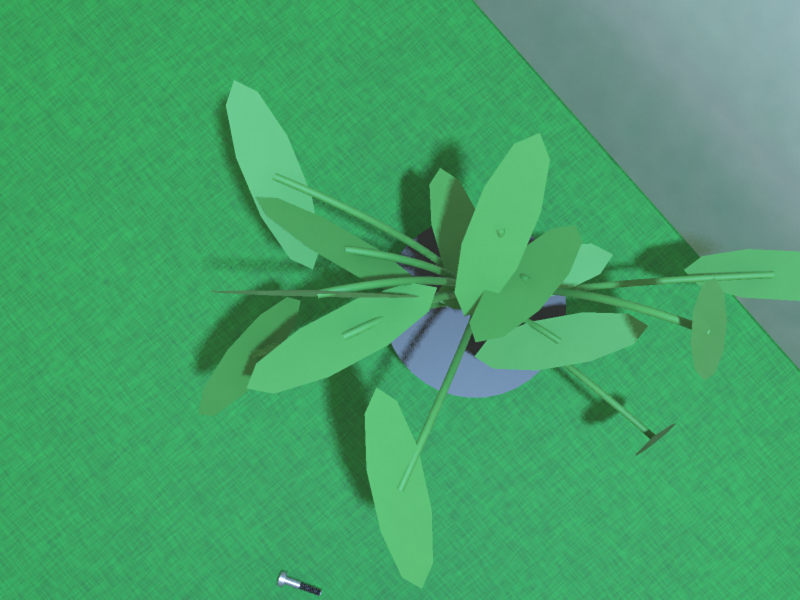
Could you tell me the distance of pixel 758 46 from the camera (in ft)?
3.124

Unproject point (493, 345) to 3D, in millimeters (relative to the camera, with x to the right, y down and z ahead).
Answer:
(55, 27, 872)

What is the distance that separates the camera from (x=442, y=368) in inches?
37.95

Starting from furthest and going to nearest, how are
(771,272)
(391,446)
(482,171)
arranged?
(482,171) → (771,272) → (391,446)

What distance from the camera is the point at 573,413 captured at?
1068mm

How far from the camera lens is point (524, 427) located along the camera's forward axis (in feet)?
3.500

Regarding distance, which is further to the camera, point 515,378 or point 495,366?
point 515,378

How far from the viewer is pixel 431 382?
0.963 metres

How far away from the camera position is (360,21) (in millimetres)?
1093

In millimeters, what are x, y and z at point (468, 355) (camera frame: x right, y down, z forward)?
(44, 36, 965)

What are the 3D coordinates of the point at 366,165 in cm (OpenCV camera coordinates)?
(-2.4, -9.8, 108.4)

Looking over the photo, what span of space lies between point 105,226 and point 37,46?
0.143 metres

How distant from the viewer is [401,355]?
96.5 centimetres

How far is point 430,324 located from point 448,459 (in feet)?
0.458

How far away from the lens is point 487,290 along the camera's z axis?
0.706 meters

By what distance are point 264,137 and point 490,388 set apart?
11.29 inches

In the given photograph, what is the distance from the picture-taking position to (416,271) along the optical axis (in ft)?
3.181

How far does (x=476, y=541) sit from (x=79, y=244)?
14.03 inches

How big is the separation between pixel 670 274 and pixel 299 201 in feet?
1.333

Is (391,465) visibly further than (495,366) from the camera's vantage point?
No

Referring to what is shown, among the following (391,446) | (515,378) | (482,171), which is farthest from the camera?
(482,171)

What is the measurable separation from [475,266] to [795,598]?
0.487 m
